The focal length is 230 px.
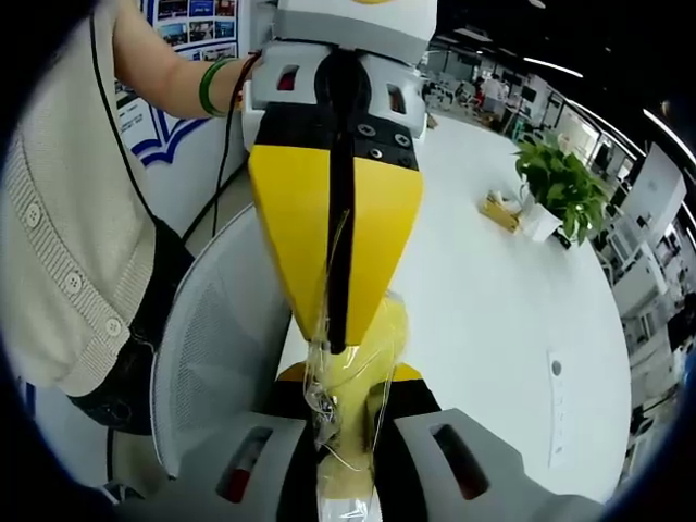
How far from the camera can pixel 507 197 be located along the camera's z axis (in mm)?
724

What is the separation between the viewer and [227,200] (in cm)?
179.8

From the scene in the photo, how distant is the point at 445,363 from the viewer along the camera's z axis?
35.0 centimetres

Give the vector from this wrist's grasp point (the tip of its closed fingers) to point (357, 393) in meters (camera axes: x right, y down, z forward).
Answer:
(-0.009, -0.007, -0.057)

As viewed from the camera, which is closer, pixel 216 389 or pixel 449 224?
pixel 216 389

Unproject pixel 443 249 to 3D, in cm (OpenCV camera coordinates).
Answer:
(22.6, -1.8, 52.0)

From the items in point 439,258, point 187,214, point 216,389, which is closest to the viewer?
point 216,389

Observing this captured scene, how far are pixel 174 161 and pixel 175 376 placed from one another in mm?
1533

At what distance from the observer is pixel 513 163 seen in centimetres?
99.4

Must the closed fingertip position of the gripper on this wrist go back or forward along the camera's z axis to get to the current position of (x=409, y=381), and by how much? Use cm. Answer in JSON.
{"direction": "back", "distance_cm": 5.3}

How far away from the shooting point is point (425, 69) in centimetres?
401.0

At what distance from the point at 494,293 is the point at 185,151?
1.835 metres

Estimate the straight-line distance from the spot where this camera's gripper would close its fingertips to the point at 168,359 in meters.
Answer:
0.248

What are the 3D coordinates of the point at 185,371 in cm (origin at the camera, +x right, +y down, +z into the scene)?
(-21.2, 14.8, 21.2)

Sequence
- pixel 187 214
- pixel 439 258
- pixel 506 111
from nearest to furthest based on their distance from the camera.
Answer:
1. pixel 439 258
2. pixel 187 214
3. pixel 506 111

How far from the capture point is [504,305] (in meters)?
0.428

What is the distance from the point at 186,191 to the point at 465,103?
6065 millimetres

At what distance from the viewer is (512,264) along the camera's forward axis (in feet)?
1.662

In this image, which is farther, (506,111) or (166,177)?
(506,111)

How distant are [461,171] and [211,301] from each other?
92.3 centimetres

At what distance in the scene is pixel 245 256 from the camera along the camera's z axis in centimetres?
33.8

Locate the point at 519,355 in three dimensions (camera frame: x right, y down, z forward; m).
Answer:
(0.358, 0.207, 0.352)

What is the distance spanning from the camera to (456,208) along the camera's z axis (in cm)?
63.2

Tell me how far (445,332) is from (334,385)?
0.382 m

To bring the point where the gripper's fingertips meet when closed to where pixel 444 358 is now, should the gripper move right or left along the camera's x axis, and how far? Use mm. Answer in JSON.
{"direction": "right", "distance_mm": 158}

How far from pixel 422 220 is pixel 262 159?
56.1 centimetres

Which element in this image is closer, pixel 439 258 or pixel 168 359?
pixel 168 359
